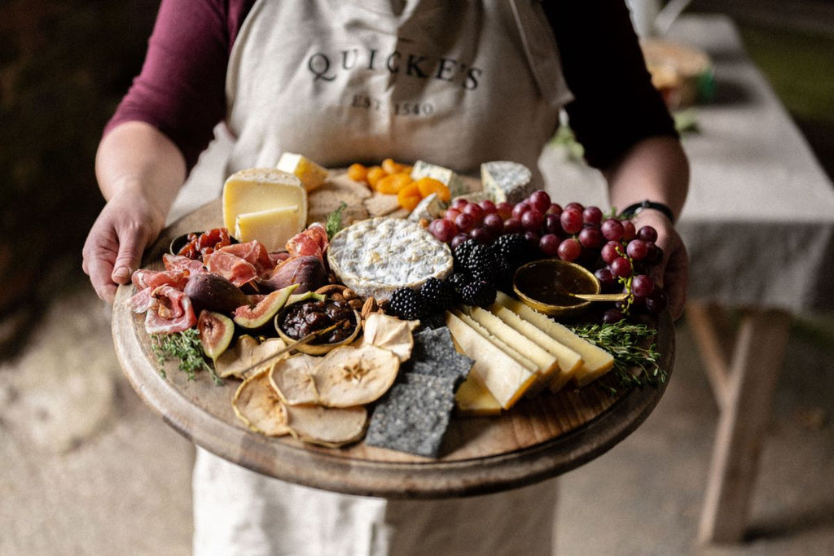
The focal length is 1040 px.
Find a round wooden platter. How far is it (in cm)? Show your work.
Pixel: (371, 467)
Edges: (129, 380), (621, 439)
Span in the image = √((621 - 129)² + (439 - 380)²) = 496 px
True span ≈ 39.7 cm
Distance from the camera = focal length × true span / span in the image = 1040 × 39.7 / 496 = 83.2 cm
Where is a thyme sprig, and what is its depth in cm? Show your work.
Pixel: (628, 351)
Edges: (584, 324), (664, 382)
Span in the image = √((664 - 584)² + (382 - 324)²) = 99 px
True span ≈ 8.6 cm
Distance from the camera = focal length × true span / span in the image = 1040 × 8.6 / 99 = 90.3 cm
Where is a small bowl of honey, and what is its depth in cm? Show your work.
Pixel: (556, 286)
Edges: (513, 280), (621, 298)
Span in the image = √((621 - 513)² + (298 - 280)²) = 109 px
True span ≈ 10.2 cm
Distance from the camera = focal length × true span / span in the image = 1040 × 10.2 / 109 = 97.3 cm
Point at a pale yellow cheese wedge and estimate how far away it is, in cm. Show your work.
Pixel: (566, 338)
Edges: (498, 291), (606, 372)
Span in the image = √((606 - 498)² + (372 - 291)²) = 135 px
True span ≈ 11.5 cm
Distance from the camera = focal length × true span / span in the image = 1040 × 11.5 / 135 = 88.6 cm
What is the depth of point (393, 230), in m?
1.03
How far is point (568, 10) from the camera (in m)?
1.12
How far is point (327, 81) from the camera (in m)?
1.10
